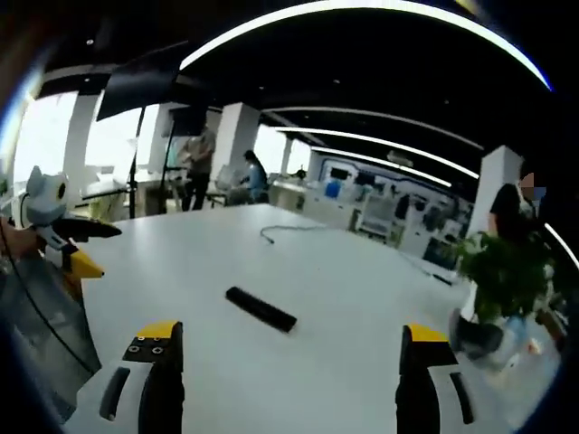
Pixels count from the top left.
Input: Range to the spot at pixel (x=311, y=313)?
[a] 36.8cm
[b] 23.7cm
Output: a
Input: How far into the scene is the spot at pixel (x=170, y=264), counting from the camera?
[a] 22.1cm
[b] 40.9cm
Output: b
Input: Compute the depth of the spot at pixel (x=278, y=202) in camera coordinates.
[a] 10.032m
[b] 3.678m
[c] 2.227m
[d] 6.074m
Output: b
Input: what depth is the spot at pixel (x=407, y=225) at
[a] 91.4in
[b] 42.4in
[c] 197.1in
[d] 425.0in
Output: a
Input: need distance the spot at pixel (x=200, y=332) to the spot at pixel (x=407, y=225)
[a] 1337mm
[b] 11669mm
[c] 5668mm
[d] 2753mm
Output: d
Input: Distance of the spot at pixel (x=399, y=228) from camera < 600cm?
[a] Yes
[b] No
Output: a
